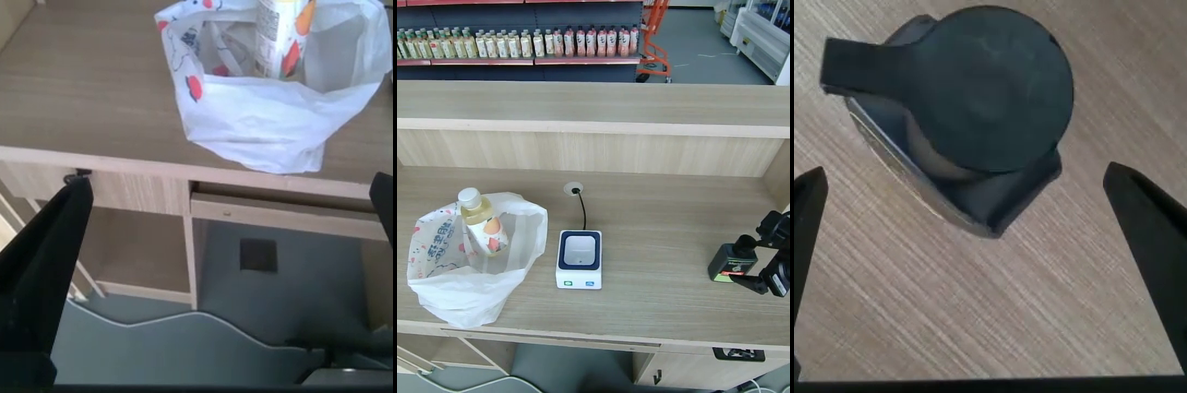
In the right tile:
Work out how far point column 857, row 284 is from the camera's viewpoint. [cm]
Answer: About 18.1 cm.
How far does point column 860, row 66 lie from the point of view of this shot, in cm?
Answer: The camera is 7.9 cm from point column 860, row 66.
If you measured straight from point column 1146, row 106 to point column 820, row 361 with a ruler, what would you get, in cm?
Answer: The distance is about 23.7 cm.
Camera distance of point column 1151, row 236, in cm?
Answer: Point column 1151, row 236 sits about 10.3 cm away.
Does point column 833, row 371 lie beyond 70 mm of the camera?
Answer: Yep.
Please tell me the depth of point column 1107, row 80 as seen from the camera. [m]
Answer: The camera is 0.228 m from point column 1107, row 80.
